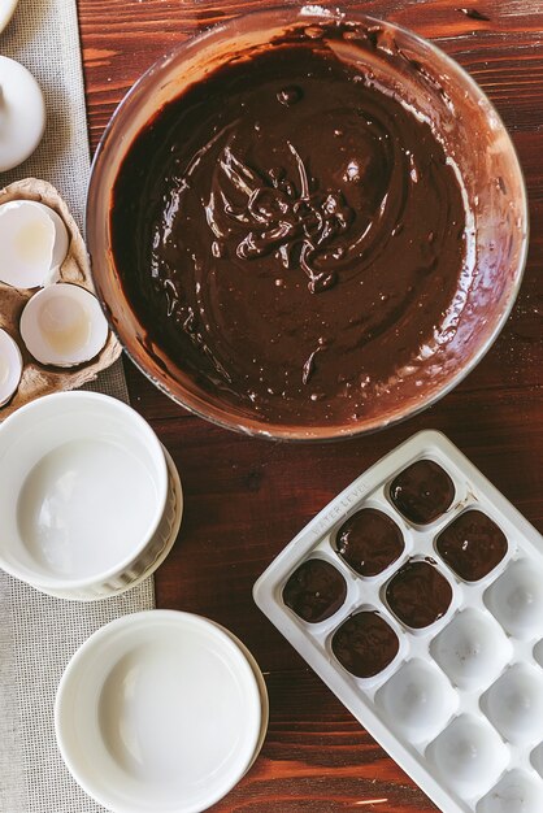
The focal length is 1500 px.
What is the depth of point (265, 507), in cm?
76.0
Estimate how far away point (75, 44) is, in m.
0.77
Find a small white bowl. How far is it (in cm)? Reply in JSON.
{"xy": [159, 714], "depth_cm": 74.7}
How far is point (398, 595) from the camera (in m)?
0.75
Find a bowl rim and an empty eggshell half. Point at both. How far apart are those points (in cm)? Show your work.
Bowl rim: pixel (311, 429), depth ≈ 70.1 cm
Empty eggshell half: pixel (64, 326), depth ≈ 75.2 cm
Difference across the image ≈ 13.2 cm
Depth difference = 75.2 - 70.1 = 5.1 cm
Straight-line distance = √(difference across the image² + depth difference²) = √(13.2² + 5.1²) = 14.2 cm
